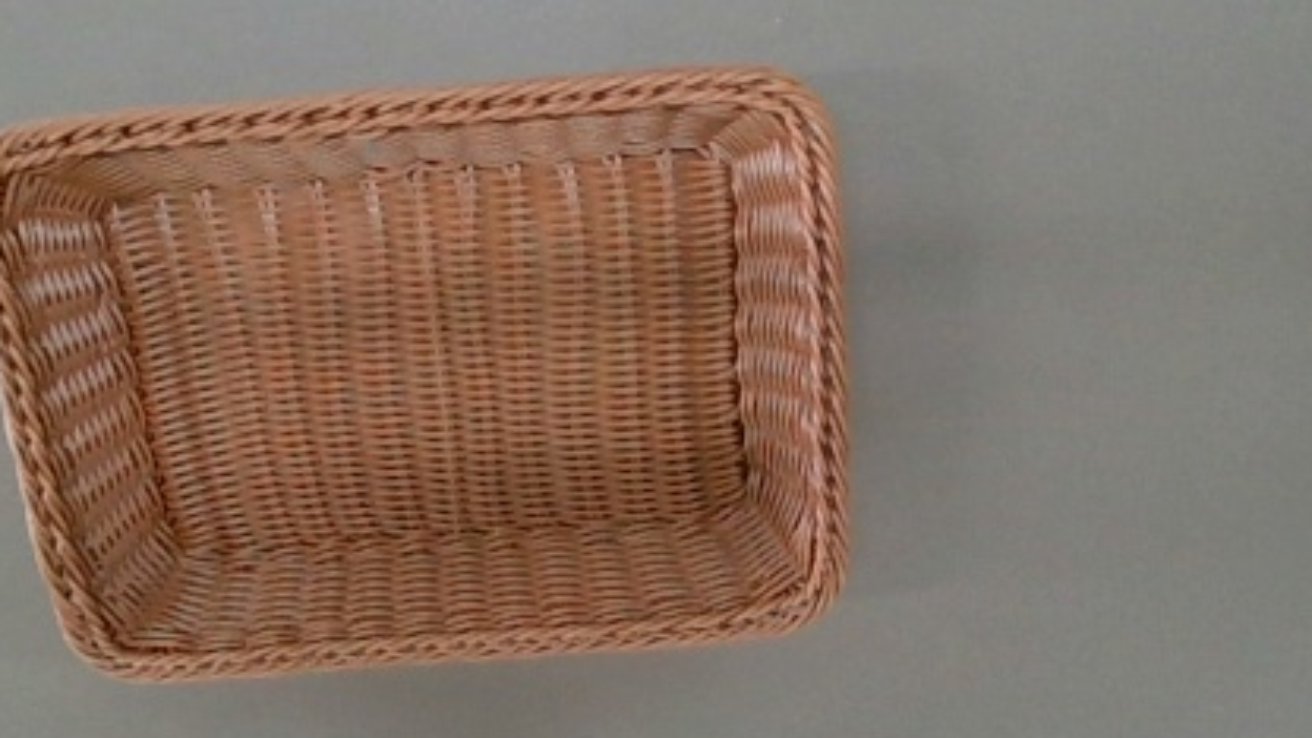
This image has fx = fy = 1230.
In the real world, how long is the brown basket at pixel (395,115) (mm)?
339 mm
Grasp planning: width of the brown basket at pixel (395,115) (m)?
0.239 m
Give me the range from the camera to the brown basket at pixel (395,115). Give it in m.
0.468 m
